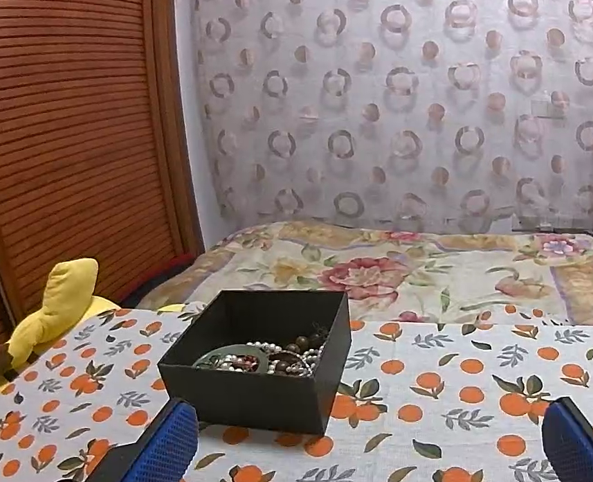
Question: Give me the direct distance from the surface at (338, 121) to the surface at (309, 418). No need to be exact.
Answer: 2.0 meters

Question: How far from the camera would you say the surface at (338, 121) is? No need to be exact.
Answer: 2.1 meters

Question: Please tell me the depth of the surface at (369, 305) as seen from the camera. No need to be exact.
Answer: 1.0 meters

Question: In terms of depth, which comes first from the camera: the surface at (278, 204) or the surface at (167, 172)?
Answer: The surface at (167, 172)

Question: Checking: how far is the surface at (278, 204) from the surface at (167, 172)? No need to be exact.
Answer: 1.0 meters

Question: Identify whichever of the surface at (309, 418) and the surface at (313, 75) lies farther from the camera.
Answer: The surface at (313, 75)

